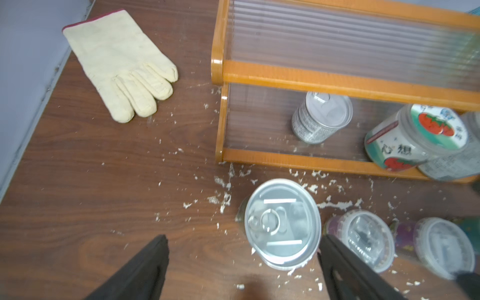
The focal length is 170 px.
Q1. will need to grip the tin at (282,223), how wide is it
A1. 7.6cm

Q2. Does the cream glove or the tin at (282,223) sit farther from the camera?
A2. The cream glove

